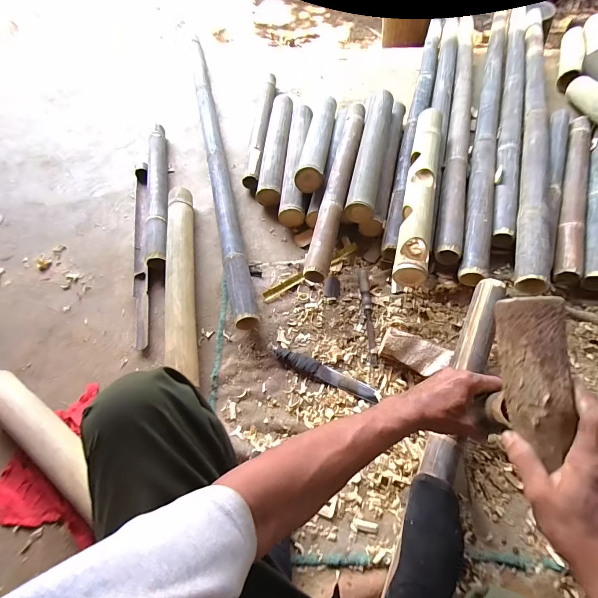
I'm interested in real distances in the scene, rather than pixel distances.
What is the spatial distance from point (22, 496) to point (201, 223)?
0.743m

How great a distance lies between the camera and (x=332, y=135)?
101.9cm

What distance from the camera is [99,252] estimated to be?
2.981 ft

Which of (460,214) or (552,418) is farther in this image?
(460,214)

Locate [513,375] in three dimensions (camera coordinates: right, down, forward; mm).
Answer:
(241, 86, 353)

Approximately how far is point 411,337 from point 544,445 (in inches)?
13.78

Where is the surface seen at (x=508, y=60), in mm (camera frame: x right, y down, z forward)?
(764, -872, 1163)

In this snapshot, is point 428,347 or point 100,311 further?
point 100,311

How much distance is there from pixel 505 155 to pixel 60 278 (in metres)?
1.309

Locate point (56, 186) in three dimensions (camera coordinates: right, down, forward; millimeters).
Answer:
(-815, -376, 1045)

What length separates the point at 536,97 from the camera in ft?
3.512

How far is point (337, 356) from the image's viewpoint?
0.710m

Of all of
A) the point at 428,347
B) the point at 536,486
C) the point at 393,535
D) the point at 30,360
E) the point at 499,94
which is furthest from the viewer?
the point at 499,94

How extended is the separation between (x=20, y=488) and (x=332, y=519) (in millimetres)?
611

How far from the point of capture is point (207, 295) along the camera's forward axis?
0.815m

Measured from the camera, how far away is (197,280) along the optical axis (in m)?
0.823

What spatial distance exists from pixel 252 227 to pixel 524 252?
686 millimetres

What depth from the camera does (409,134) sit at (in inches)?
38.79

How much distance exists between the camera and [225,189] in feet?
3.012

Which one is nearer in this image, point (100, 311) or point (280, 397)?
point (280, 397)

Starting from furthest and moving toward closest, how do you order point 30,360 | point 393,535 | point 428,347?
1. point 30,360
2. point 428,347
3. point 393,535

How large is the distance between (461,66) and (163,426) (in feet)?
5.006

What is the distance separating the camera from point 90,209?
1.007 meters
